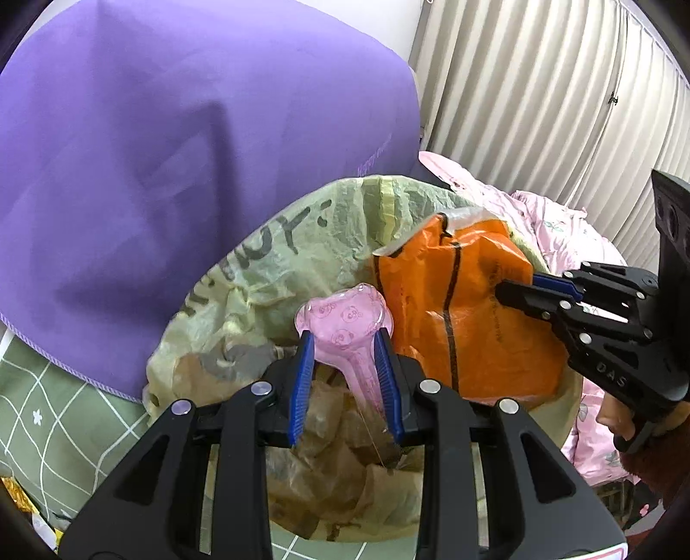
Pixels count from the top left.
Estimate the distance between the camera and the spot at x=417, y=190. Answer in a sentence.
Answer: The spot at x=417, y=190 sits 18.6 cm from the camera.
Work out how far the spot at x=507, y=289 is from the spot at x=257, y=82. Answer in a sentence.
Answer: The spot at x=507, y=289 and the spot at x=257, y=82 are 26.9 cm apart.
how far is the spot at x=544, y=329 from the spot at x=456, y=182 in real life
Answer in a sentence.
Answer: The distance of the spot at x=456, y=182 from the spot at x=544, y=329 is about 117.8 cm.
Nearer to camera: the spot at x=524, y=320, or the spot at x=456, y=182? Answer in a sentence.
Answer: Comparing how far the spot at x=524, y=320 and the spot at x=456, y=182 are from the camera, the nearer is the spot at x=524, y=320.
What's the range from the camera to the spot at x=257, y=82? Answer in a sentence.
Answer: From the lens, the spot at x=257, y=82 is about 18.9 cm away.
Please estimate how far the spot at x=170, y=183 lies from the spot at x=524, y=320. Answer in a sentence.
Answer: The spot at x=524, y=320 lies at a distance from the spot at x=170, y=183 of about 25.6 cm.
I'm trying to figure out if the spot at x=544, y=329 or the spot at x=170, y=183 is closer to the camera. Which? Answer in a sentence.
Answer: Weighing the spot at x=544, y=329 against the spot at x=170, y=183 for camera distance, the nearer is the spot at x=544, y=329.
